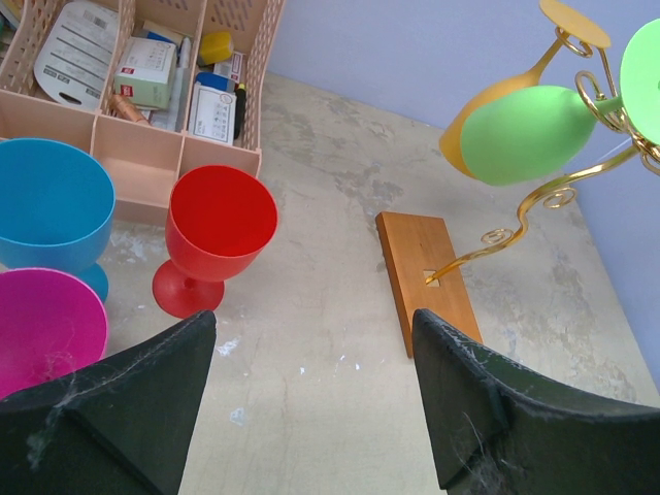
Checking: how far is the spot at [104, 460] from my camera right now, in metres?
0.075 metres
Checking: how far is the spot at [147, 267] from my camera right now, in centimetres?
42.5 centimetres
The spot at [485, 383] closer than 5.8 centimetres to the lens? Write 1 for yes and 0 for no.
0
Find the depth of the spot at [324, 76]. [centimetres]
67.5 centimetres
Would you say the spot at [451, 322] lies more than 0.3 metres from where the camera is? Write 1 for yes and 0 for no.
1
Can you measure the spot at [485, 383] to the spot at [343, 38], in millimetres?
644 millimetres
